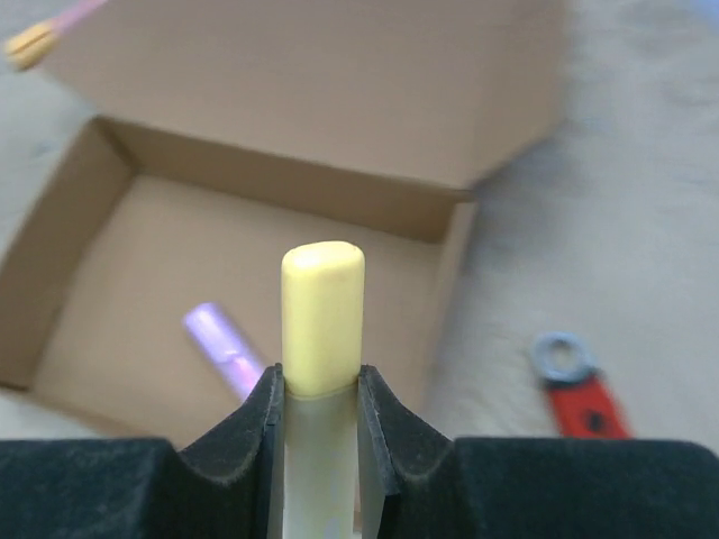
For the red-handled wrench at column 588, row 414 to get to the pink marker at column 210, row 328, it must be dragged across the image to the left.
Vertical direction in the photo, the red-handled wrench at column 588, row 414 to the pink marker at column 210, row 328: up.
